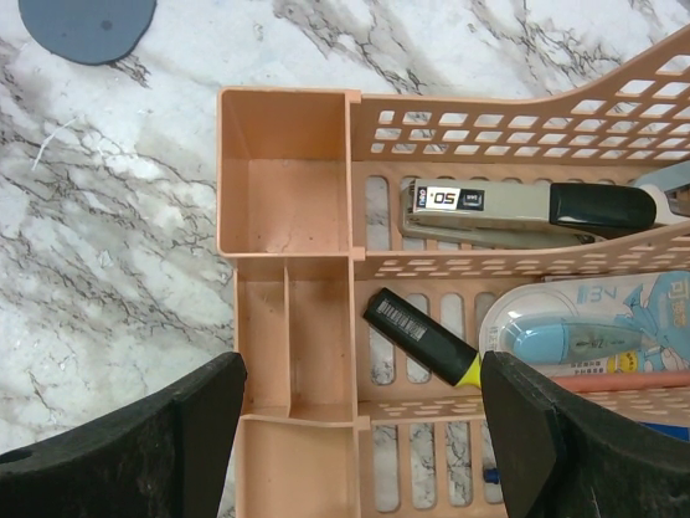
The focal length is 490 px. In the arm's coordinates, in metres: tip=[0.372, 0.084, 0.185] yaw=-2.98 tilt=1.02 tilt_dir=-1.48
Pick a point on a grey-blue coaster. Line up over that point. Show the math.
Grey-blue coaster: at (88, 31)
Going straight down, the gripper lands at: (342, 363)
Error right in the picture ≈ -0.163 m
Error up in the picture ≈ 0.214 m
Picture right, in the arm's axes = (cos(yaw), sin(yaw)) = (cos(-2.98), sin(-2.98)) = (-0.987, -0.161)
Picture up, in the arm's axes = (-sin(yaw), cos(yaw)) = (0.161, -0.987)
Move = error right × picture right + error up × picture up = -0.163 × (-0.987, -0.161) + 0.214 × (0.161, -0.987) = (0.195, -0.185) m
Target = tip + move = (0.372, 0.084) + (0.195, -0.185) = (0.567, -0.101) m
Distance to move = √(0.195² + (-0.185)²) = 0.269 m
Already lined up (within 0.02 m)? 0.269 ≥ 0.02, so no
